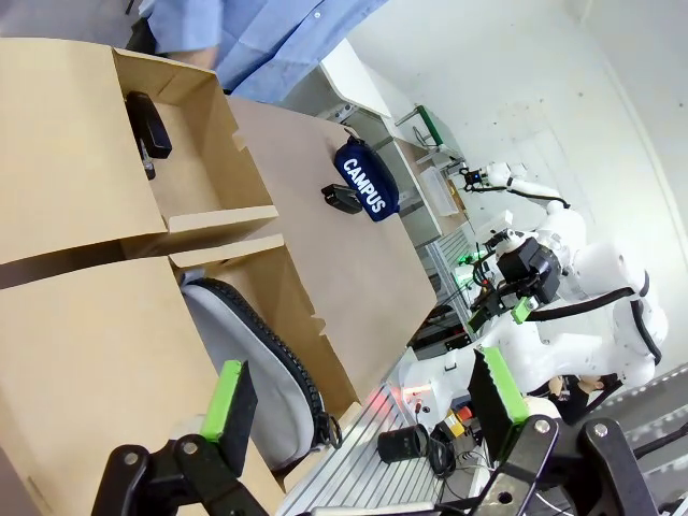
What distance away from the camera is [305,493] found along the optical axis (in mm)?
615

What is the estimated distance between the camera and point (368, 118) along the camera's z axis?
2602 mm

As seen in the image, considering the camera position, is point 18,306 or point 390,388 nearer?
point 18,306

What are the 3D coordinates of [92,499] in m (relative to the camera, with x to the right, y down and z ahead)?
(-0.149, 0.140, 0.167)

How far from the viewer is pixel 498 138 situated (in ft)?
10.469

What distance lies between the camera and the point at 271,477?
0.310m

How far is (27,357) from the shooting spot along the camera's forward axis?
173 millimetres

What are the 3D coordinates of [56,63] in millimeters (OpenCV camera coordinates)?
(-271, -188, 260)

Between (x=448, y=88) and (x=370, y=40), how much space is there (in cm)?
88.8

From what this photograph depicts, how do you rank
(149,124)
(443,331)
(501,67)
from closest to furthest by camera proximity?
1. (149,124)
2. (443,331)
3. (501,67)

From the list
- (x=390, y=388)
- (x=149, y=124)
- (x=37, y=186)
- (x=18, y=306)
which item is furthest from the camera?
(x=390, y=388)

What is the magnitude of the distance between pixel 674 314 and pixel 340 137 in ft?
12.203

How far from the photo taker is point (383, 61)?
10.065 feet

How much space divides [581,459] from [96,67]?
1.517 ft

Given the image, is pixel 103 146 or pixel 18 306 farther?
pixel 103 146

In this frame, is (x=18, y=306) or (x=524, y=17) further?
(x=524, y=17)

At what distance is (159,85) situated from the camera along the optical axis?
453mm

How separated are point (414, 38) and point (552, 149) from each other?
5.037 ft

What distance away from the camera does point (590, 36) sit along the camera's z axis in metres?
2.596

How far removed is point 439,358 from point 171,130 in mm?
897

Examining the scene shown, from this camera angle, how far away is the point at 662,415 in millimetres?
2538

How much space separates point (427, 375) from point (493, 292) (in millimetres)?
525

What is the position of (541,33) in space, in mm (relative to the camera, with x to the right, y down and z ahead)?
(1787, -2081, 2782)
